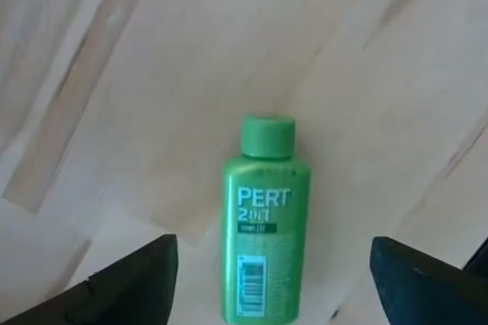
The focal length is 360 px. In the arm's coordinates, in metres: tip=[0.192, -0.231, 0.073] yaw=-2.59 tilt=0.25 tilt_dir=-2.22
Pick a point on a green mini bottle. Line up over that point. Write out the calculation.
Green mini bottle: at (262, 225)
Where the gripper would land: (242, 214)
Gap right in the image: about 0.008 m
Gap up in the image: about -0.004 m
Image right, in the arm's axes = (cos(yaw), sin(yaw)) = (cos(-2.59), sin(-2.59)) = (-0.852, -0.524)
Image up, in the arm's axes = (-sin(yaw), cos(yaw)) = (0.524, -0.852)
Move = gap right * image right + gap up * image up = 0.008 * (-0.852, -0.524) + (-0.004) * (0.524, -0.852) = (-0.009, -0.001) m
New position = tip + move = (0.192, -0.231) + (-0.009, -0.001) = (0.183, -0.232) m
Length of the move = sqrt((-0.009)^2 + (-0.001)^2) = 0.009 m
Lined up before moving (within 0.02 m)? 0.009 < 0.02, so yes
